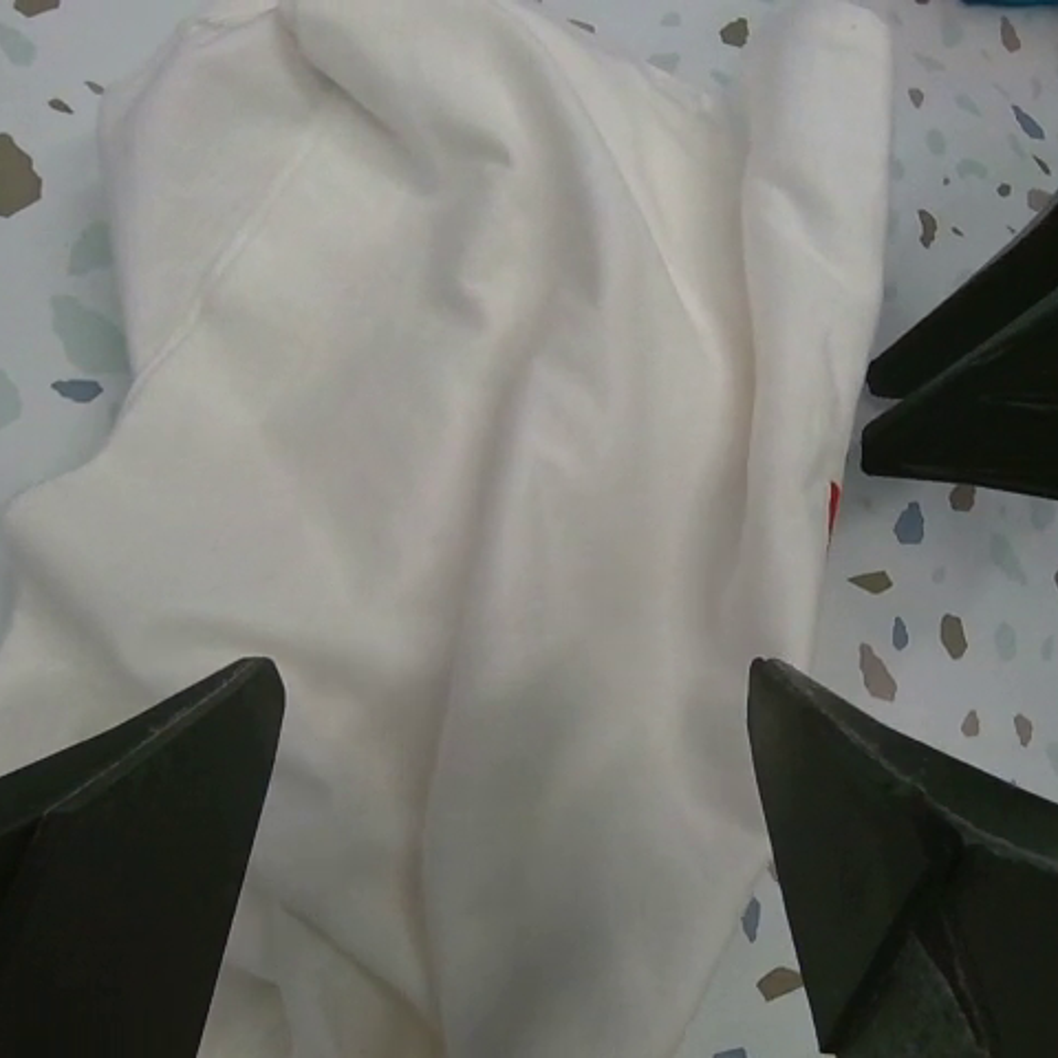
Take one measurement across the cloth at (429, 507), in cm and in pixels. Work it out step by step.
Actual size: about 16.2 cm
Opposite edges: (110, 437), (817, 592)
Apparent size = sqrt((817 - 110)^2 + (592 - 437)^2) = 724 px
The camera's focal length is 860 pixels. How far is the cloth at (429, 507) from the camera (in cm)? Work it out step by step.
Distance from the camera = focal length * actual size / apparent size = 860 * 16.2 / 724 = 19.2 cm
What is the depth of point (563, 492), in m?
0.186
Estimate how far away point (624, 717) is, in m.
0.186
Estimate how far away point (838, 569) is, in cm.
29.3
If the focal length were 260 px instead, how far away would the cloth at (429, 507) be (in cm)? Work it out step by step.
Distance from the camera = focal length * actual size / apparent size = 260 * 16.2 / 724 = 5.8 cm
